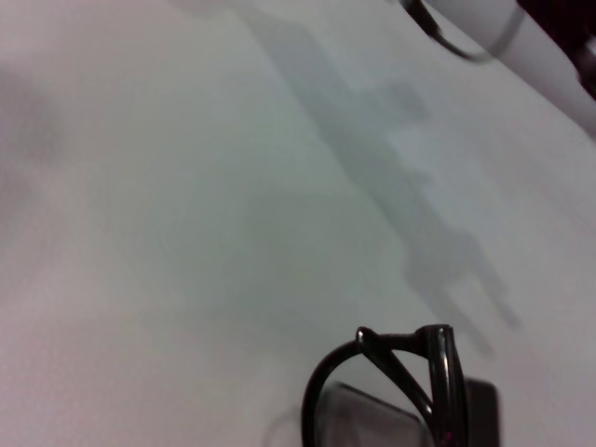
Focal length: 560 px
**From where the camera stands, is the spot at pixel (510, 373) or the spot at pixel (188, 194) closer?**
the spot at pixel (188, 194)

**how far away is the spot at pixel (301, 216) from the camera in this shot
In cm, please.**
Looks like 36.4 centimetres.

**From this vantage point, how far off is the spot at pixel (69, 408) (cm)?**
About 23.8 centimetres.

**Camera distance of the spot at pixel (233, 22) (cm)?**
Roughly 42.2 centimetres from the viewpoint.

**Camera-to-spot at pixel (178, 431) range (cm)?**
Close to 25.7 centimetres.

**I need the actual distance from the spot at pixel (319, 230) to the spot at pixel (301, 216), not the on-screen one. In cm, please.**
About 1.6 centimetres, straight-line.

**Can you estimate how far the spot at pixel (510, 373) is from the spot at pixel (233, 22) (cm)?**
roughly 32.7 centimetres

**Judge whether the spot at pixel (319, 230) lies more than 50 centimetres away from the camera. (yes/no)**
No

